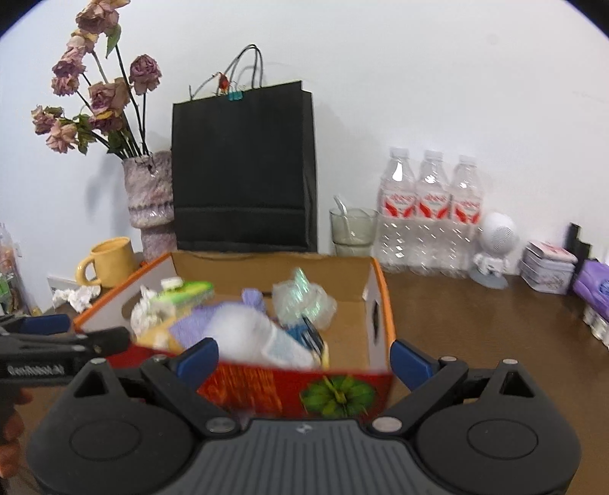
**Question:** Given point (463, 128) and point (284, 361), return the one closer to the camera. Reply in plain English.
**Answer:** The closer one is point (284, 361).

**Question:** How far is point (407, 179) from me, looking through this camera? Reply in plain English.
**Answer:** Close to 0.436 m.

**Question:** Would point (208, 212) be farther from the viewpoint than point (194, 299)?
**Answer:** Yes

**Question:** Which is closer to where the photo was taken from, point (345, 51) or point (152, 146)? Reply in plain English.
**Answer:** I'd say point (345, 51).

